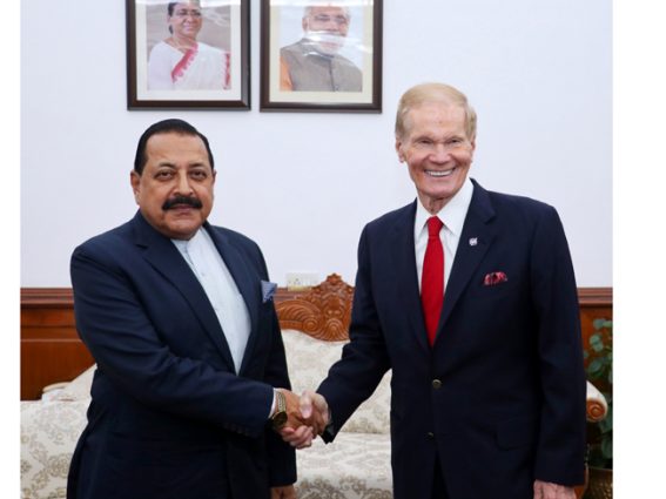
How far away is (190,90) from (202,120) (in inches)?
5.8

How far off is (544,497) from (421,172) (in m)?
0.81

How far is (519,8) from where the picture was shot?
395cm

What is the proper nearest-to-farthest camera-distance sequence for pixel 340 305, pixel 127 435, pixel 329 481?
1. pixel 127 435
2. pixel 329 481
3. pixel 340 305

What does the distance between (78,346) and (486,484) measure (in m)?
2.64

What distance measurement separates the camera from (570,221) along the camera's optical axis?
402 centimetres

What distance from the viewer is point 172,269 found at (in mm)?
1936

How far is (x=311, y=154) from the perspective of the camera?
13.1 ft

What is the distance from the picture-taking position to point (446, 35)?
3954mm

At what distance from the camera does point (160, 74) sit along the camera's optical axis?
3909 millimetres

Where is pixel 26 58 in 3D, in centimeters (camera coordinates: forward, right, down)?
(396, -149, -93)

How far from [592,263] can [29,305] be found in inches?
108

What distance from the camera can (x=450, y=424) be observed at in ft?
6.31

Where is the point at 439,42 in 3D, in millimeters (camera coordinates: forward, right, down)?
(3957, 513, -993)

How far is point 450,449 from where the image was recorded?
192cm

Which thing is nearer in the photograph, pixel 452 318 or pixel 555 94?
pixel 452 318

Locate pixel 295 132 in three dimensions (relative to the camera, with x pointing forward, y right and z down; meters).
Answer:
(3.97, -0.18, -0.57)

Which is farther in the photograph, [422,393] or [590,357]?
[590,357]

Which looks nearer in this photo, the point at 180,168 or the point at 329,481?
the point at 180,168

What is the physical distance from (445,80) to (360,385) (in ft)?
6.97

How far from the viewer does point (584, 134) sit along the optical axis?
13.1ft

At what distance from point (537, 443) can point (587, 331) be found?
7.30 feet

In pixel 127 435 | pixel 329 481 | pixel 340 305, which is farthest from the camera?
pixel 340 305
